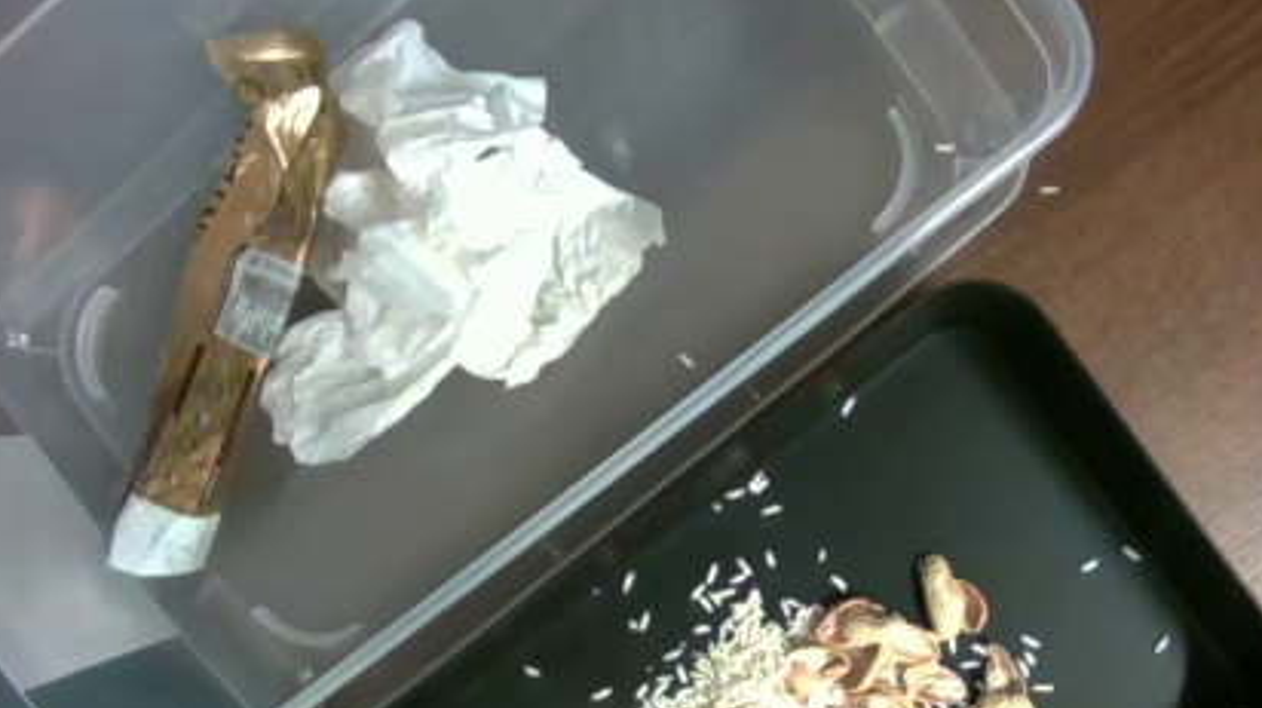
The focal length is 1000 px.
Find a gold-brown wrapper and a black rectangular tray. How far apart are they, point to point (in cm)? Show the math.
Gold-brown wrapper: at (258, 219), depth ≈ 30.3 cm
Black rectangular tray: at (948, 445), depth ≈ 32.2 cm
Offset in the image plane ≈ 22.5 cm
Depth offset = 32.2 - 30.3 = 1.9 cm
Distance = sqrt(offset in the image plane^2 + depth offset^2) = sqrt(22.5^2 + 1.9^2) = 22.6 cm
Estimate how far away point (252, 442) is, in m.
0.337
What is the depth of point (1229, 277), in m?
0.310
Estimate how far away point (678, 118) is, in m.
0.320
